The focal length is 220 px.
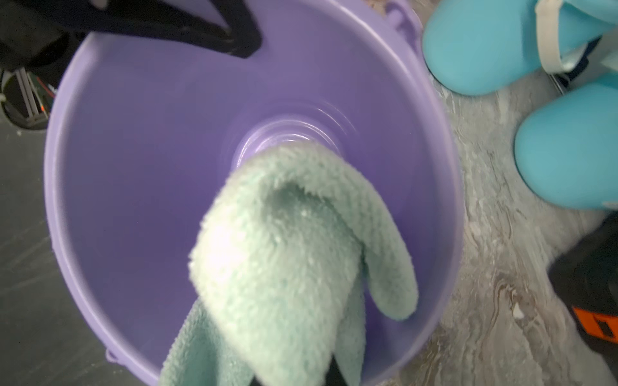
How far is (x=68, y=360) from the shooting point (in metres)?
0.251

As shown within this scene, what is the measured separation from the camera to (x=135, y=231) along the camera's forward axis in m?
0.143

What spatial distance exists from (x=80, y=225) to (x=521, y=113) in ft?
2.091

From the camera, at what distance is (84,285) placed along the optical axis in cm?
11.7

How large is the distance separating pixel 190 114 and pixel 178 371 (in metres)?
0.137

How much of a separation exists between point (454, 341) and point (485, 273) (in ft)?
0.366

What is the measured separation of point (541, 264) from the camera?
0.358 metres

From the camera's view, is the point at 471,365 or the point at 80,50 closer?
the point at 80,50

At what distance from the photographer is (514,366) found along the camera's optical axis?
318 millimetres

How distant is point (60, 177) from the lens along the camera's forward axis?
0.363 ft

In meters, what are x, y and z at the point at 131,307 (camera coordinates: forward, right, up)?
(0.130, -0.102, -0.067)

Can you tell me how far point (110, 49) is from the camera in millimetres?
99

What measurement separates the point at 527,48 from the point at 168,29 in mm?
377

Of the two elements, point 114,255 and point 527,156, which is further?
point 527,156

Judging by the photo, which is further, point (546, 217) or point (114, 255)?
point (546, 217)

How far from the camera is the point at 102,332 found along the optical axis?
0.384ft

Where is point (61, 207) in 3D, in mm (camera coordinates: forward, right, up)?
(113, -125, -9)

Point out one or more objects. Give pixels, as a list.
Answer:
- pale mint cloth (287, 240)
